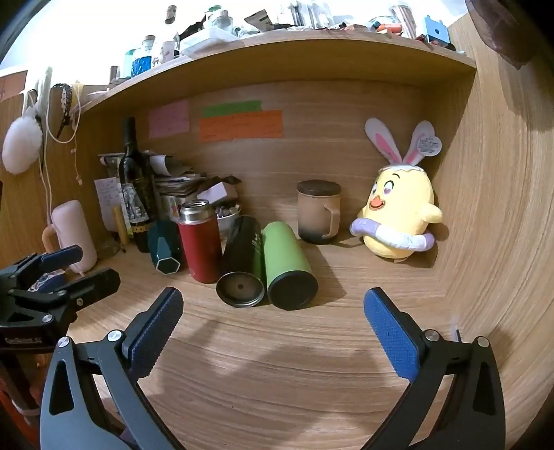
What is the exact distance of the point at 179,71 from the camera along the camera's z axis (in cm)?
24.4

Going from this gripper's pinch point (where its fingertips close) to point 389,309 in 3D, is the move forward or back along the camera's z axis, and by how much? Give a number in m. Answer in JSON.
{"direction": "back", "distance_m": 0.045}

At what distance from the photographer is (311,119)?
0.415 meters

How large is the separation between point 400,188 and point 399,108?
0.679 feet

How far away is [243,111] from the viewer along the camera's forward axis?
0.437 metres

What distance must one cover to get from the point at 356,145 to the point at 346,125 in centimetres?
4.9

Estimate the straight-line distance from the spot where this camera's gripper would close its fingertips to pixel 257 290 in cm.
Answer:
16.4

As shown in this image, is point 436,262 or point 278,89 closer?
point 436,262

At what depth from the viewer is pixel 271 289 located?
263 mm

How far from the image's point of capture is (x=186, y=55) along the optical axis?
0.208 m

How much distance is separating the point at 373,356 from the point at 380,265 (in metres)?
0.202

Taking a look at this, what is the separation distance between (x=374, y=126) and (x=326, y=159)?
13.4 centimetres

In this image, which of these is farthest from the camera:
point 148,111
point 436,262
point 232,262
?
point 148,111

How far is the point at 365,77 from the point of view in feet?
1.048

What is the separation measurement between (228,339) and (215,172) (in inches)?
16.10

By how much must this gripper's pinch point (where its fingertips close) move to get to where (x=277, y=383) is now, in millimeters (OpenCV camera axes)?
(4, 122, 52)

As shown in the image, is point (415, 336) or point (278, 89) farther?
point (278, 89)

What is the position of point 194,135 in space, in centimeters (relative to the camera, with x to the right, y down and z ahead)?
(-20.1, -24.3, 48.7)

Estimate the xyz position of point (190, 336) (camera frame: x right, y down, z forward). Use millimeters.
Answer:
(-104, 136, 237)

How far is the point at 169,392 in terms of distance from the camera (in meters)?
0.158

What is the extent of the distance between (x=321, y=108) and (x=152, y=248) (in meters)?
0.443

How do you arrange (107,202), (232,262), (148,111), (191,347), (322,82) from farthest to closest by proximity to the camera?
(148,111) → (107,202) → (322,82) → (232,262) → (191,347)

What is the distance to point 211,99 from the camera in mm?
436

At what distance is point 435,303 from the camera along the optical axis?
249mm

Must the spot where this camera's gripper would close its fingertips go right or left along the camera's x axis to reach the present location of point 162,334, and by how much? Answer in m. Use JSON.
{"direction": "left", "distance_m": 0.052}

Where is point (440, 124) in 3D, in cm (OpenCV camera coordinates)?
(31.5, -19.8, 27.1)

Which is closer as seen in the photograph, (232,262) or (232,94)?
(232,262)
